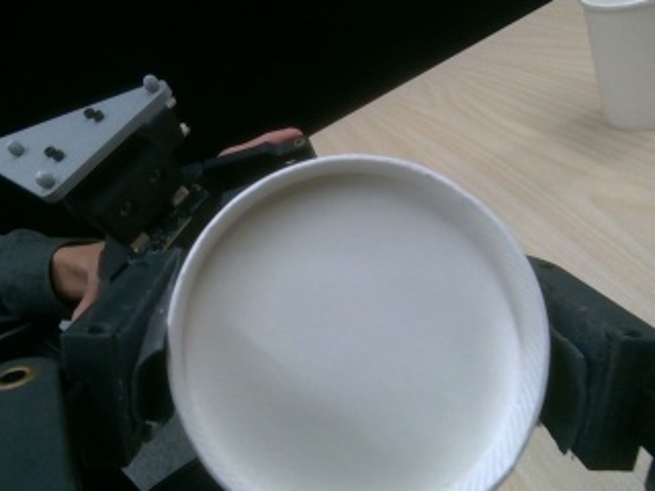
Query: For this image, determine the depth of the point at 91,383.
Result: 6.2 cm
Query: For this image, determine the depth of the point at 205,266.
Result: 7.5 cm
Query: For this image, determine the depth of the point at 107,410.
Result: 6.2 cm
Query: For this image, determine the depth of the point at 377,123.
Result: 46.5 cm
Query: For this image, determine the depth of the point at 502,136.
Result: 37.0 cm
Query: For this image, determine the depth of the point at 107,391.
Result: 6.2 cm
